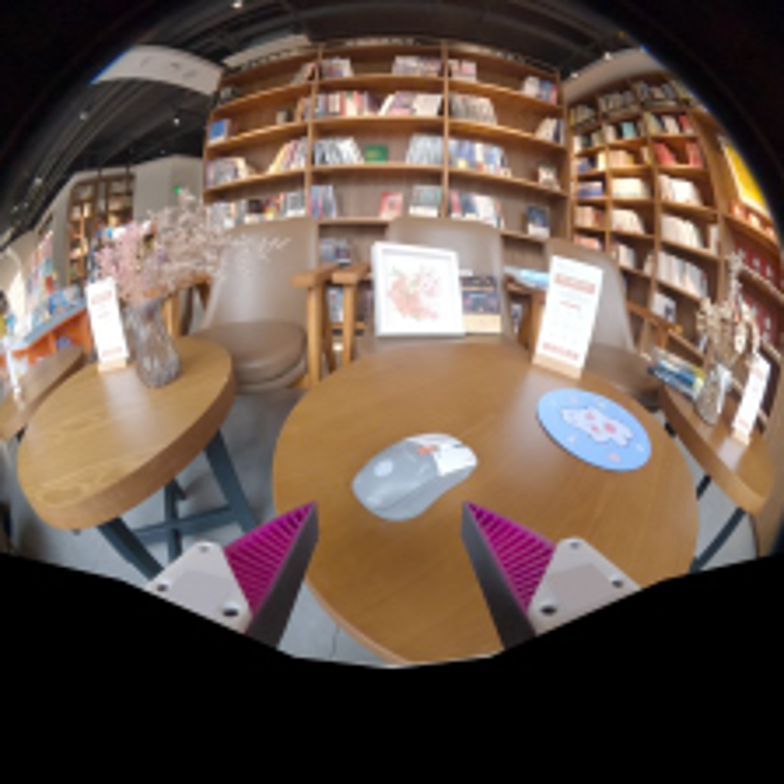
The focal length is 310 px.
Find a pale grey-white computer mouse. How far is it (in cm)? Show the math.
Pixel: (414, 463)
Opposite edges: (393, 446), (434, 498)
Apparent size = √((434 - 393)² + (498 - 446)²) = 66 px
Physical size ≈ 6.2 cm
Depth = focal length × physical size / apparent size = 310 × 6.2 / 66 = 29.1 cm
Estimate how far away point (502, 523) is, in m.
0.12
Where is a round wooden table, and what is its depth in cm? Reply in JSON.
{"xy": [369, 561], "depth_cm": 21.3}
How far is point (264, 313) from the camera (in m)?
1.07
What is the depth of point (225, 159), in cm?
140.7
